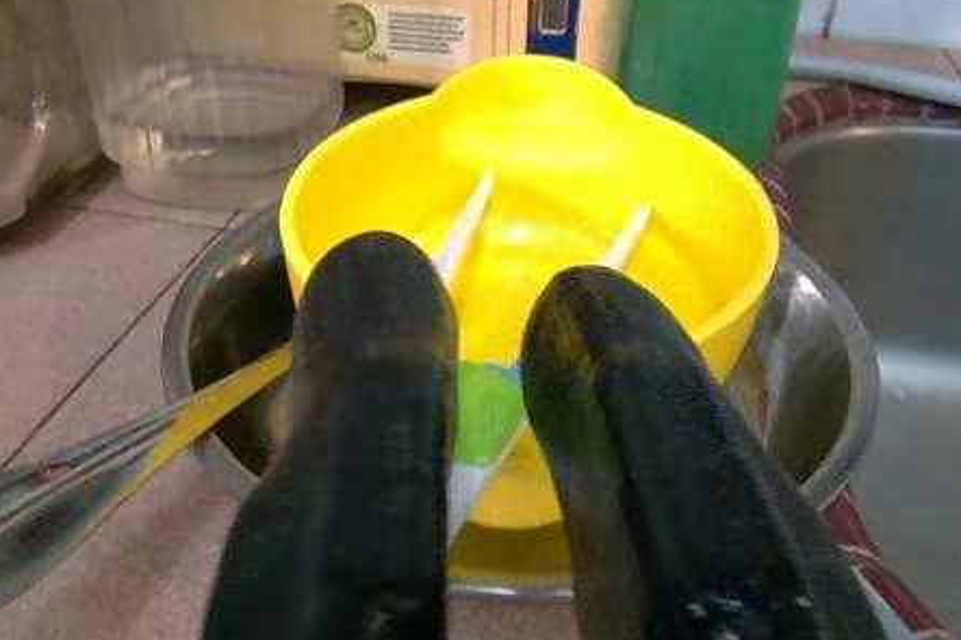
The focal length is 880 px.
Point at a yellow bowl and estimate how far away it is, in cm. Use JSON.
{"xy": [573, 155], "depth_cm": 23.9}
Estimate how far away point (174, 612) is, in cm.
17.4
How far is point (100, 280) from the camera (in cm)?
27.3
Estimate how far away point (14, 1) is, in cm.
25.9
